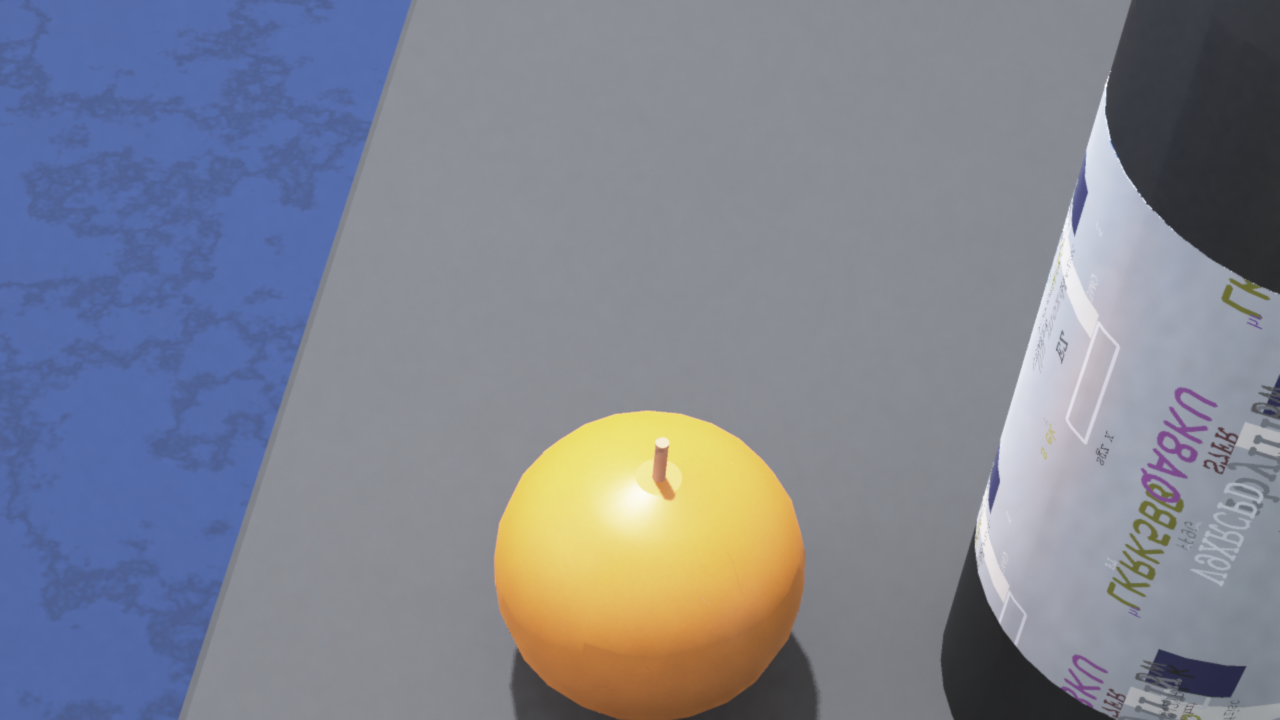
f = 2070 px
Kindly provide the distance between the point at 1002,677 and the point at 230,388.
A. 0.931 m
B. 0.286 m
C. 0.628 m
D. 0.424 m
A. 0.931 m

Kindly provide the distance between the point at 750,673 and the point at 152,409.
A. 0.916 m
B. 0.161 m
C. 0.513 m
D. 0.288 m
A. 0.916 m

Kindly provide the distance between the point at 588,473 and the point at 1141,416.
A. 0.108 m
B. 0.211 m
A. 0.108 m

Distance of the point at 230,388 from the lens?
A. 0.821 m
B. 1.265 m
B. 1.265 m

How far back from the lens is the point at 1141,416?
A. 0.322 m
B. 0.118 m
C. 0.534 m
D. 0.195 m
A. 0.322 m

